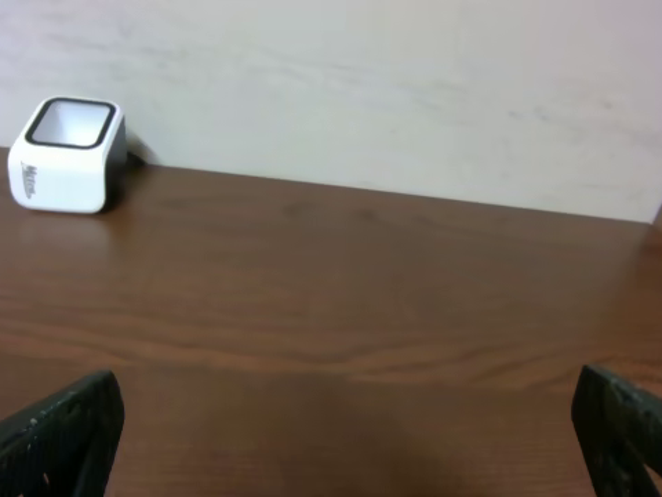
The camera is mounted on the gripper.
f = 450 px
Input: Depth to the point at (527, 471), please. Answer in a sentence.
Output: I'd estimate 10.7 inches.
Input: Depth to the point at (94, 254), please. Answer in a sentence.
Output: I'd estimate 15.9 inches.
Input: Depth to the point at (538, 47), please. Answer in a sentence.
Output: I'd estimate 20.6 inches.
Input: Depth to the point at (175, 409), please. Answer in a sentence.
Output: I'd estimate 11.0 inches.
